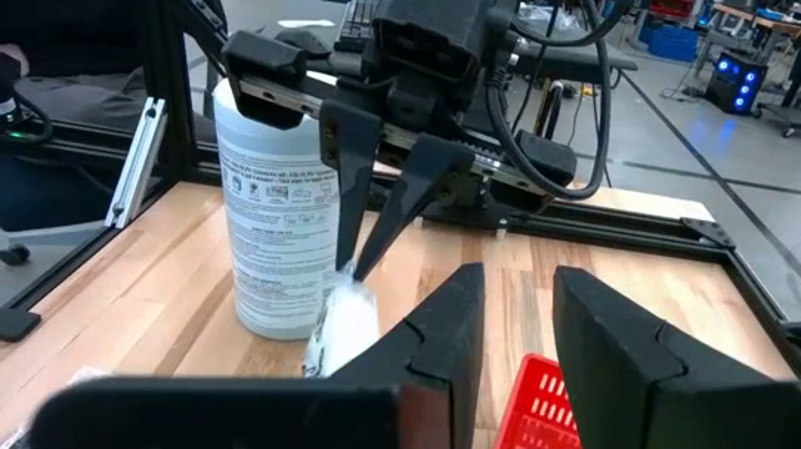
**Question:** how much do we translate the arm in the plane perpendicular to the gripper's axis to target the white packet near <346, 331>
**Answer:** You'd go 6.5 cm to the left and 7.0 cm down.

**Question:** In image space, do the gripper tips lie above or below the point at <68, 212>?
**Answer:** The gripper tips appear below the point at <68, 212> in the picture.

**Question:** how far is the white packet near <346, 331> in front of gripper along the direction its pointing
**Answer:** Around 7.7 cm to go.

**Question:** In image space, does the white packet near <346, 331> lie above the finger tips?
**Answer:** No.

